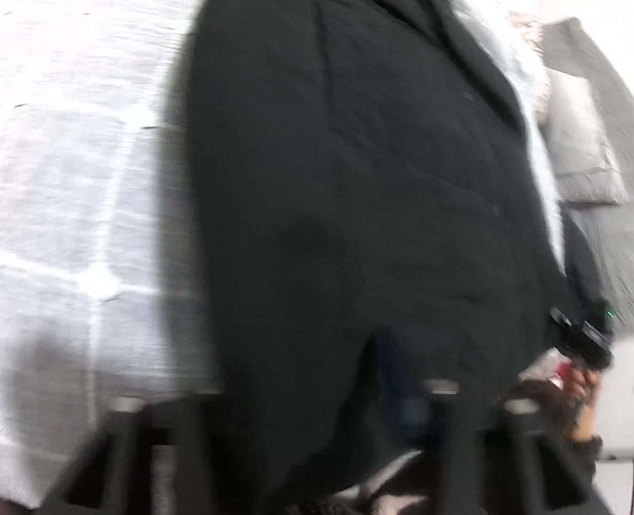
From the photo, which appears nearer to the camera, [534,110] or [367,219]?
[367,219]

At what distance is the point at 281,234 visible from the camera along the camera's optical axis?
0.13m

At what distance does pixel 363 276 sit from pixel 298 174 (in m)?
0.06

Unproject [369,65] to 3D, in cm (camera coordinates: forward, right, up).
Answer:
(18.5, 3.9, 14.7)

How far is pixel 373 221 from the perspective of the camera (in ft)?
0.53

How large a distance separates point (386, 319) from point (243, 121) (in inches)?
4.98

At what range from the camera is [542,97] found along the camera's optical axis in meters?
0.69

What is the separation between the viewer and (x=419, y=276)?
0.577ft

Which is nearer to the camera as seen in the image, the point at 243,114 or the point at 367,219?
the point at 243,114

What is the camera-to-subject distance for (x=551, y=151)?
2.820 feet

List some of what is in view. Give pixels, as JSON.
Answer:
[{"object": "white grid bedspread", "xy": [53, 199]}, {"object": "black coat", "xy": [359, 199]}, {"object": "grey pillow", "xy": [581, 152]}]

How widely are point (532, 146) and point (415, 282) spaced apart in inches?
27.42

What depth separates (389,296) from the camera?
0.518 feet

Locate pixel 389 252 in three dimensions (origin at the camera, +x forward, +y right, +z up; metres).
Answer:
(0.164, 0.042, 0.003)

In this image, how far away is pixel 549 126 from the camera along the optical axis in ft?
2.69

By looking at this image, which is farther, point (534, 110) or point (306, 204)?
point (534, 110)

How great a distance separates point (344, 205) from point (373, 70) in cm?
12.5

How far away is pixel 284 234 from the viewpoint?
0.13m
